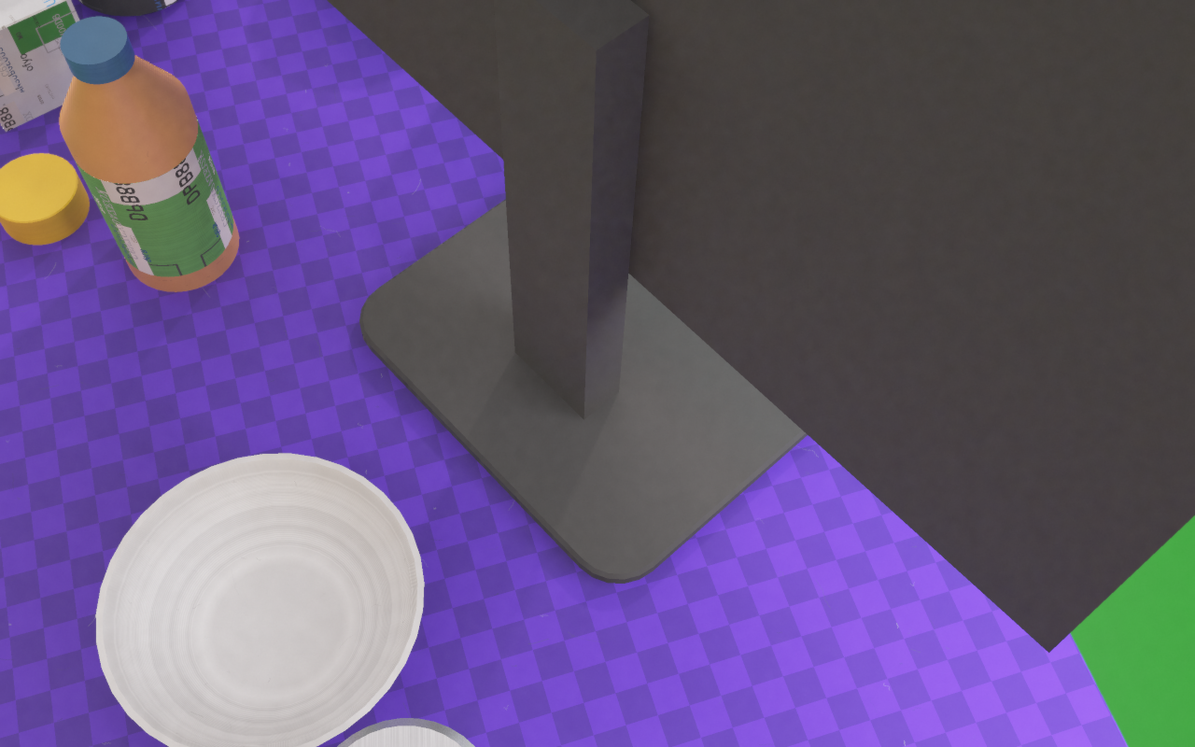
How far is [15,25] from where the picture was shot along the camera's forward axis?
2.370ft

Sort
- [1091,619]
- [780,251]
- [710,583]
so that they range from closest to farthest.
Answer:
[780,251]
[710,583]
[1091,619]

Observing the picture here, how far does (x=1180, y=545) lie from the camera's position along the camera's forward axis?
5.267 ft

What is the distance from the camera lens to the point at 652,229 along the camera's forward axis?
54.7cm

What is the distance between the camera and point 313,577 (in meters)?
0.634

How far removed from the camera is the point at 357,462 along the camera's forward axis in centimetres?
67.0

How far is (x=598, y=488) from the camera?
0.655 metres

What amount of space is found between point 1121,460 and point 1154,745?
1.247m

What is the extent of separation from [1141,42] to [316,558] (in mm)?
461

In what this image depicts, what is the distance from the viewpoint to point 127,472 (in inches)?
26.14

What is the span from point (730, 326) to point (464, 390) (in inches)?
7.39

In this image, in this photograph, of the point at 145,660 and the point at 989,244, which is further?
the point at 145,660

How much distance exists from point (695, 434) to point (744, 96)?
0.872 feet

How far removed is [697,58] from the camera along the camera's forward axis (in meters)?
0.445

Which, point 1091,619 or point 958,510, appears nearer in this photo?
point 958,510

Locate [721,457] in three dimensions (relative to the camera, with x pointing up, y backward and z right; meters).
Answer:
(-0.043, -0.665, 0.064)

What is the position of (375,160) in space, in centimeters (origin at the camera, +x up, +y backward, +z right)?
(12.7, -76.9, -13.2)
